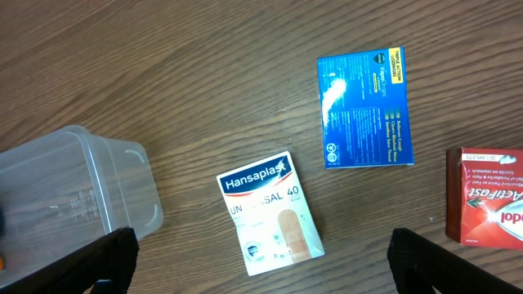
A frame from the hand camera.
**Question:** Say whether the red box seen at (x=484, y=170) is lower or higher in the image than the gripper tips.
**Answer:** higher

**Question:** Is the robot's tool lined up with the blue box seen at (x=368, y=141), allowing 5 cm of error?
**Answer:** no

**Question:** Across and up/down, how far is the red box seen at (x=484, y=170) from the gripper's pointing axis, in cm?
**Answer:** 19.7 cm right and 4.4 cm down

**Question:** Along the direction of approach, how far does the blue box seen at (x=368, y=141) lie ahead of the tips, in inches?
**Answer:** 6.4 in

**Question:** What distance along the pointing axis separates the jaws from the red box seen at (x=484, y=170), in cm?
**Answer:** 13.0 cm

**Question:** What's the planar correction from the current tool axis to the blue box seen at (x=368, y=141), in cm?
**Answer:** 10.4 cm right and 3.1 cm down

